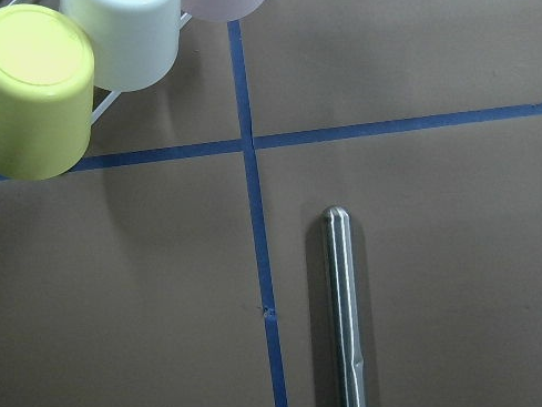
Prompt: Quick sanity check: point [63, 139] more than 10cm out from the camera? (yes/no)
Response: yes

Prompt: quick q: point [429, 363] under 20cm from the cam? (yes/no)
Response: no

Prompt: From where this photo was taken, how far away is point [186, 386], in cm?
Response: 40.0cm

